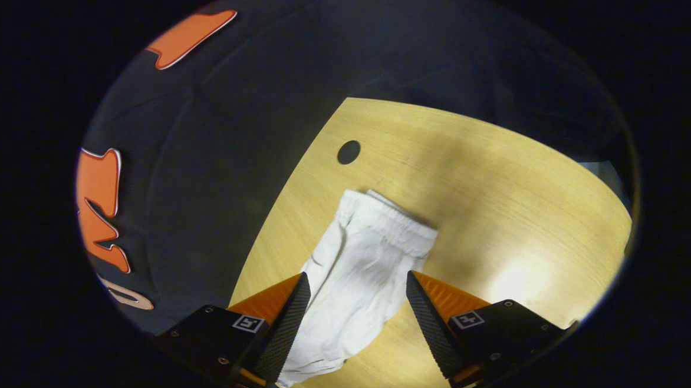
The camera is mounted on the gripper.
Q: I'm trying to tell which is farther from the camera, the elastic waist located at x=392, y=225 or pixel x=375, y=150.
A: pixel x=375, y=150
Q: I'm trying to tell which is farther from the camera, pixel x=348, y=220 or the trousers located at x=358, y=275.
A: pixel x=348, y=220
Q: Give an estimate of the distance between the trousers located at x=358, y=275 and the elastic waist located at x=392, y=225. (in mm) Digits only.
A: 95
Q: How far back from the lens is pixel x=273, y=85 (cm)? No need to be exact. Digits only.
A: 35
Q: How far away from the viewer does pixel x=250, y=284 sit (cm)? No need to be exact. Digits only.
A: 45
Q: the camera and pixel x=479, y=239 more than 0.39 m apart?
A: nope
